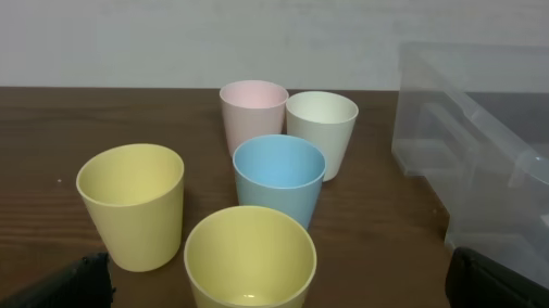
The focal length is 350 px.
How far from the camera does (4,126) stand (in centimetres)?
47.0

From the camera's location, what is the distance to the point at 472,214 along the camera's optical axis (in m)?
0.30

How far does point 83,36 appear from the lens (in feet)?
1.75

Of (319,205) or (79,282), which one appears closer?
(79,282)

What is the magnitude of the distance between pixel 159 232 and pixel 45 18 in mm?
445

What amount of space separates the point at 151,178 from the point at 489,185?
0.884ft

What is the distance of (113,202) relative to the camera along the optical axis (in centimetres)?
28.5

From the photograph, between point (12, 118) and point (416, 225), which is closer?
point (416, 225)

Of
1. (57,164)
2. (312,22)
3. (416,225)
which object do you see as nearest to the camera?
(416,225)

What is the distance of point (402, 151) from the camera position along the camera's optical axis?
0.42 meters

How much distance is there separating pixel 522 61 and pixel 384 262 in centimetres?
30.0

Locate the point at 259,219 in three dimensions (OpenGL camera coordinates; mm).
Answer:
(-10, -44, -238)

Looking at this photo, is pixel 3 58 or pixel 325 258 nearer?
pixel 325 258

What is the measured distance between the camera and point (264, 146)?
0.31 metres

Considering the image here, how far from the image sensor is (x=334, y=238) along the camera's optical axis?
333 mm

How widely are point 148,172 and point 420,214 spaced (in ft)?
0.88

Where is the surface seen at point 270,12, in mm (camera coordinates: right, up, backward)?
(-7, 216, -531)

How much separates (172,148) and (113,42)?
22.9 centimetres

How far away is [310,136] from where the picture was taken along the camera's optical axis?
1.153ft

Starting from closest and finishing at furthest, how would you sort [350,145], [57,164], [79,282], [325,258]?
[79,282], [325,258], [57,164], [350,145]

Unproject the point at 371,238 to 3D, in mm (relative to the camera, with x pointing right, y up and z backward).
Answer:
(91, -79, -336)

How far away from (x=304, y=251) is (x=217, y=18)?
16.69 inches

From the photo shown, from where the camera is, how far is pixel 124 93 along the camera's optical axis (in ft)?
1.87
